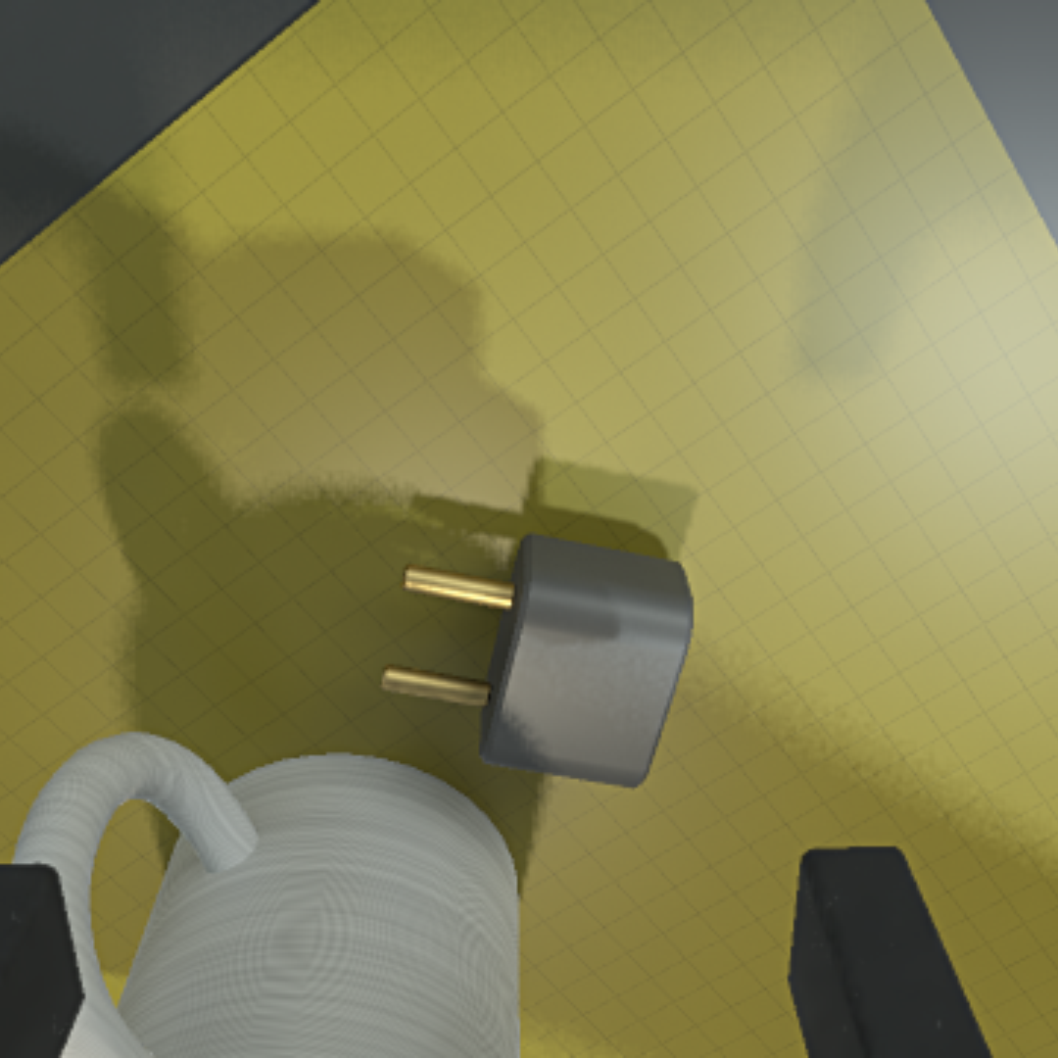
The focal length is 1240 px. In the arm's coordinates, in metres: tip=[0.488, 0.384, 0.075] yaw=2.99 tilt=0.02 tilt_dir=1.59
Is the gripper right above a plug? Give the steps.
Plug: pixel (568, 659)
Spot straight below the gripper: (459, 598)
Gap right in the image ~ 0.017 m
Gap up in the image ~ 0.002 m
Image right, in the arm's axes = (cos(yaw), sin(yaw)) = (cos(2.99), sin(2.99)) = (-0.989, 0.151)
Image up, in the arm's axes = (-sin(yaw), cos(yaw)) = (-0.151, -0.989)
Move = gap right * image right + gap up * image up = 0.017 * (-0.989, 0.151) + 0.002 * (-0.151, -0.989) = (-0.017, 0.001) m
New position = tip + move = (0.488, 0.384) + (-0.017, 0.001) = (0.471, 0.385) m
Length of the move = sqrt((-0.017)**2 + 0.001**2) = 0.017 m
Lined up (within 0.02 m)? 0.017 < 0.02, so yes
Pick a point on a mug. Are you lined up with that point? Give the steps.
Mug: pixel (292, 909)
Spot straight below the gripper: (459, 598)
Gap right in the image ~ -0.025 m
Gap up in the image ~ -0.032 m
Image right, in the arm's axes = (cos(yaw), sin(yaw)) = (cos(2.99), sin(2.99)) = (-0.989, 0.151)
Image up, in the arm's axes = (-sin(yaw), cos(yaw)) = (-0.151, -0.989)
Move = gap right * image right + gap up * image up = -0.025 * (-0.989, 0.151) + (-0.032) * (-0.151, -0.989) = (0.030, 0.028) m
New position = tip + move = (0.488, 0.384) + (0.030, 0.028) = (0.518, 0.412) m
Length of the move = sqrt(0.030**2 + 0.028**2) = 0.041 m
Lined up (within 0.02 m)? 0.041 >= 0.02, so no
